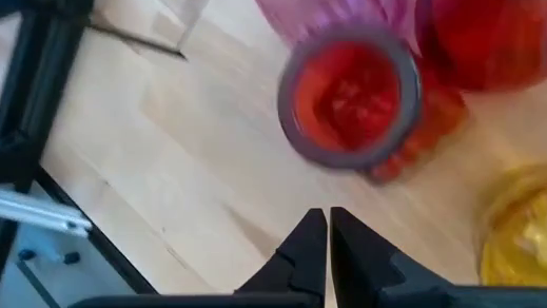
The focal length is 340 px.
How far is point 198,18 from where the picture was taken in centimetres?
24.2

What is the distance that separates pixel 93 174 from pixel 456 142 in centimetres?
35.3

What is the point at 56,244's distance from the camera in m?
1.79

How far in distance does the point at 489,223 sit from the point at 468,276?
3.0 cm

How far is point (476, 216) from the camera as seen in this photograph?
16.6 centimetres

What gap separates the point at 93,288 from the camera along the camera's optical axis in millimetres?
1675

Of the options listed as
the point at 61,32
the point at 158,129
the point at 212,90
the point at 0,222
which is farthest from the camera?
the point at 0,222

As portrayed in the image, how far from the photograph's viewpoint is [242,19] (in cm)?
22.6

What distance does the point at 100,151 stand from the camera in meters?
0.37

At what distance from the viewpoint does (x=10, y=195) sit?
1.199ft

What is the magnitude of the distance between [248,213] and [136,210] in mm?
131

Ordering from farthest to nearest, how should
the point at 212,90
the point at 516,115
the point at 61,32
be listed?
1. the point at 61,32
2. the point at 212,90
3. the point at 516,115

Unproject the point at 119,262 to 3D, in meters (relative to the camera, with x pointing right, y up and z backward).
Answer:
(-0.160, -0.113, -0.362)

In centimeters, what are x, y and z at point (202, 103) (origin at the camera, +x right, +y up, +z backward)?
(-6.0, 4.3, -30.0)

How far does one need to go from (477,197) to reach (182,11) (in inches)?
10.72

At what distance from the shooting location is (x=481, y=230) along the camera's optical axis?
6.48 inches

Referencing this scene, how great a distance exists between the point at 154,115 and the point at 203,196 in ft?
0.30

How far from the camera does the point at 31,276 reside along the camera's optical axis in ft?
6.33

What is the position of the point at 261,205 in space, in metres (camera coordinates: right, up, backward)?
(-0.009, -0.041, -0.276)

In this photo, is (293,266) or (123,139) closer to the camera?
(293,266)

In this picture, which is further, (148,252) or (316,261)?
(148,252)

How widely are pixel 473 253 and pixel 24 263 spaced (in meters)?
2.39

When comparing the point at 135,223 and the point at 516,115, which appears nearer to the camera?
the point at 516,115
